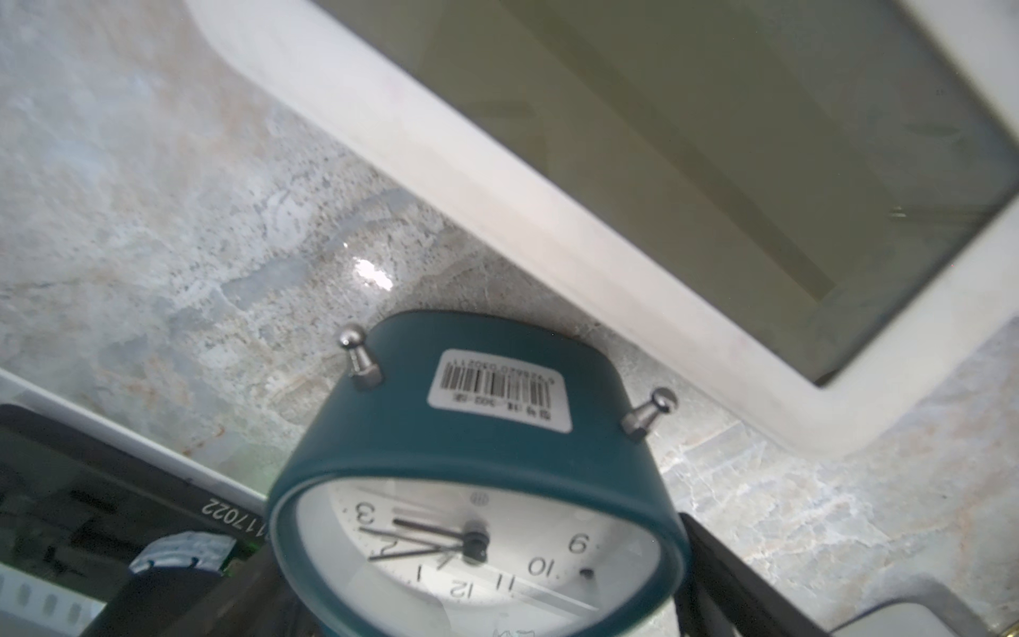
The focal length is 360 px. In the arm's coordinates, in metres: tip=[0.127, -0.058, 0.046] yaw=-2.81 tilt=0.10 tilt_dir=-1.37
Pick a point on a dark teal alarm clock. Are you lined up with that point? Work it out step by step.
Dark teal alarm clock: at (430, 547)
Going straight down, the gripper lands at: (502, 526)
Gap right in the image ~ -0.018 m
Gap up in the image ~ 0.002 m
Image right, in the arm's axes = (cos(yaw), sin(yaw)) = (cos(-2.81), sin(-2.81)) = (-0.946, -0.326)
Image up, in the arm's axes = (-sin(yaw), cos(yaw)) = (0.326, -0.946)
Move = gap right * image right + gap up * image up = -0.018 * (-0.946, -0.326) + 0.002 * (0.326, -0.946) = (0.018, 0.004) m
New position = tip + move = (0.127, -0.058) + (0.018, 0.004) = (0.145, -0.054) m
Length of the move = sqrt(0.018**2 + 0.004**2) = 0.018 m
Lined up (within 0.02 m)? 0.018 < 0.02, so yes
